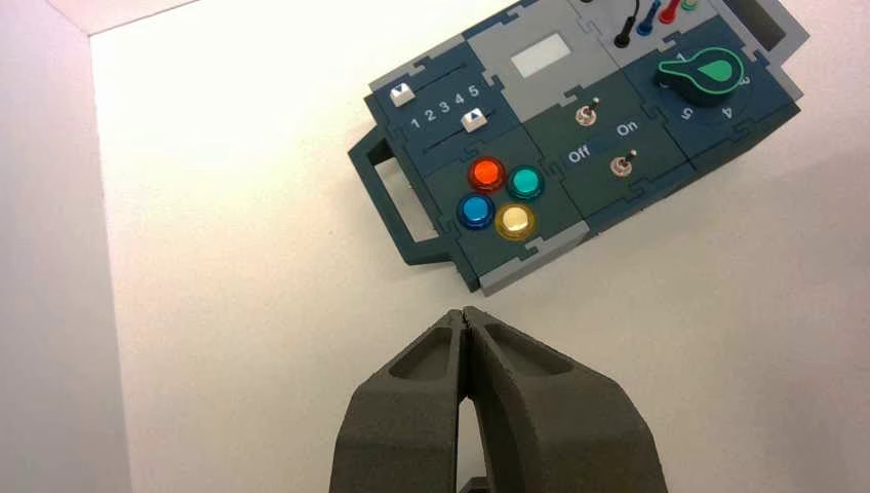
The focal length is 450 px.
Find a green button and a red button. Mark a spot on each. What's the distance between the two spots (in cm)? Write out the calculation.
Green button: at (526, 183), depth ≈ 36.2 cm
Red button: at (486, 175), depth ≈ 36.8 cm
Offset across the image ≈ 3.3 cm
Depth offset = 36.8 - 36.2 = 0.6 cm
Straight-line distance = √(offset across the image² + depth offset²) = √(3.3² + 0.6²) = 3.4 cm
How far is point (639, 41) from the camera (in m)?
0.384
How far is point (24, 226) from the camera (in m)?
0.417
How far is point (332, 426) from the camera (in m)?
0.435
